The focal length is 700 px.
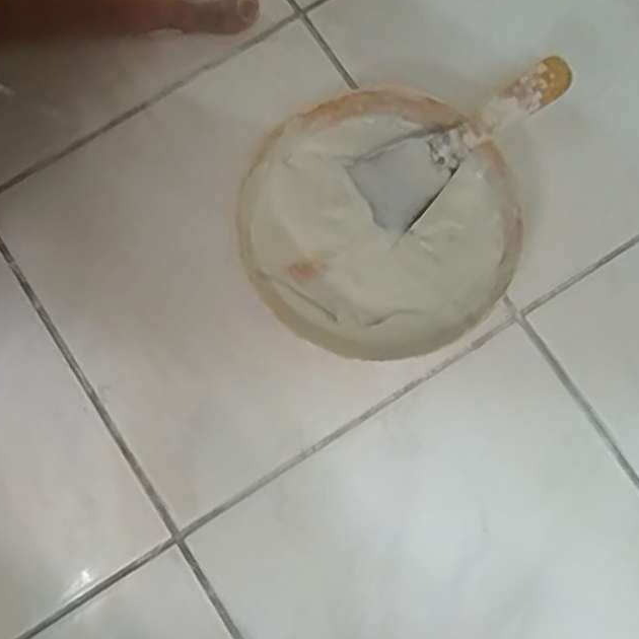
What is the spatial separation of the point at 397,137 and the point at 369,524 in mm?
296

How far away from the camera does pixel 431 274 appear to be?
0.55 meters

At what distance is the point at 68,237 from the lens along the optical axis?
554 millimetres

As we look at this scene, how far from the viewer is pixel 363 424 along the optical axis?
51.8 cm

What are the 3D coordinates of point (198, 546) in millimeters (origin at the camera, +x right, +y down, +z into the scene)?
(-88, 164, 488)

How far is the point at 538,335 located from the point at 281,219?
0.22 metres

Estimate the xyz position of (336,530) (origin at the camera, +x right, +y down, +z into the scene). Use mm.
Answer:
(12, 154, 496)

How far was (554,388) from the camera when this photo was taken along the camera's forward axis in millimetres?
530

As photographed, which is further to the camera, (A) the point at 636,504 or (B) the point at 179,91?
(B) the point at 179,91

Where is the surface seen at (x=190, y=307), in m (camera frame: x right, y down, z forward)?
(-0.101, -0.008, 0.539)

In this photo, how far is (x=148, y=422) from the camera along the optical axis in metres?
0.51

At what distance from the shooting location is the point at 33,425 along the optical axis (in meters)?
0.50

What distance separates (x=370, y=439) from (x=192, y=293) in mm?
177

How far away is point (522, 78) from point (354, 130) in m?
0.13

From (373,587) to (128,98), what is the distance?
42.7 cm

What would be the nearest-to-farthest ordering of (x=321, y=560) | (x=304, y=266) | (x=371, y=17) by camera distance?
1. (x=321, y=560)
2. (x=304, y=266)
3. (x=371, y=17)

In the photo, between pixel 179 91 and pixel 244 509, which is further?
pixel 179 91

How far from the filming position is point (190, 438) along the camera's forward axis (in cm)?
51.2

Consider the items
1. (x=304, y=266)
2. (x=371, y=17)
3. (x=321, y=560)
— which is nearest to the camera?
(x=321, y=560)

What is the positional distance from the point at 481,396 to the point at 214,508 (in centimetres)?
21.6

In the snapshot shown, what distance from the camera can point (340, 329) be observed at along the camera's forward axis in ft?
1.72

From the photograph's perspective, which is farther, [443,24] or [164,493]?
[443,24]

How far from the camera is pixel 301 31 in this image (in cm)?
60.3
